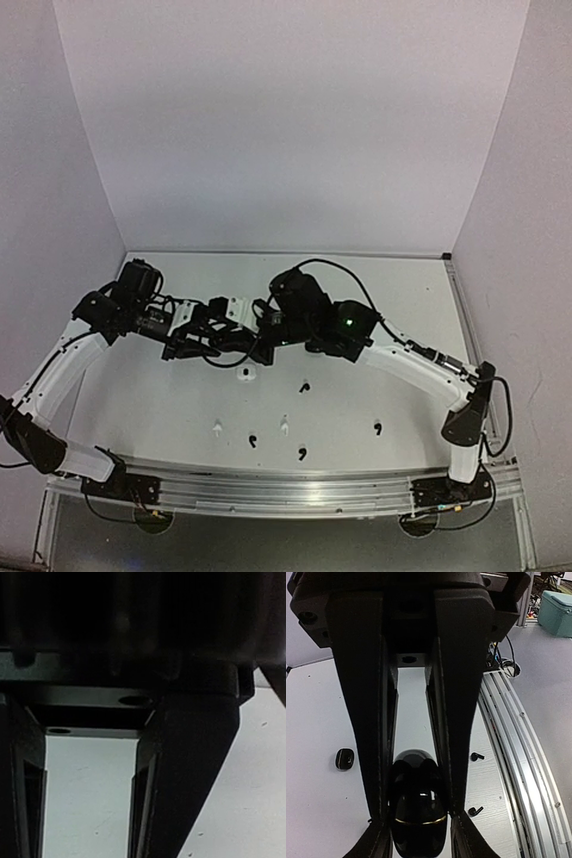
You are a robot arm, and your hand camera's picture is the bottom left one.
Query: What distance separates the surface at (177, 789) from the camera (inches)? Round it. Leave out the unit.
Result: 4
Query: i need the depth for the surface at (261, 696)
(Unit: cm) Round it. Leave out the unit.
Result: 71
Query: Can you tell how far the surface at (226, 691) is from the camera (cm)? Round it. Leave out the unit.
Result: 10
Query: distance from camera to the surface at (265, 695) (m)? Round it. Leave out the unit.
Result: 0.72
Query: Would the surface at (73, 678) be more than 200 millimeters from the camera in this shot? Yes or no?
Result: No
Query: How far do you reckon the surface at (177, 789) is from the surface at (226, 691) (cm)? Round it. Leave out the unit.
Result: 3
